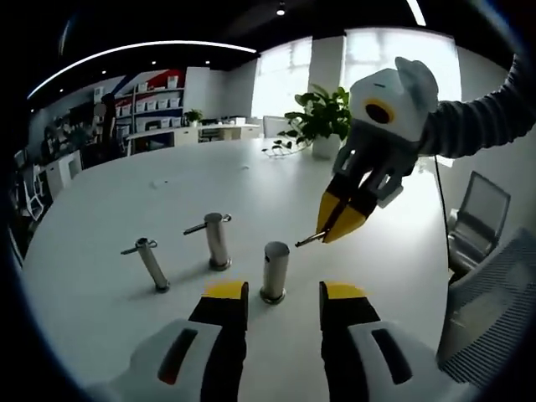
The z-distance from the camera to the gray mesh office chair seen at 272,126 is 161.3 cm.
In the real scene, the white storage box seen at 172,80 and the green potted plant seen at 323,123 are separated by 519.7 cm, point to point.
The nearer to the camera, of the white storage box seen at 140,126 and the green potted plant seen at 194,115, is the green potted plant.
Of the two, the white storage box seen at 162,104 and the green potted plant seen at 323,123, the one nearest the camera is the green potted plant.
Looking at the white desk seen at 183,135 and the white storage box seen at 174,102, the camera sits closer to the white desk.
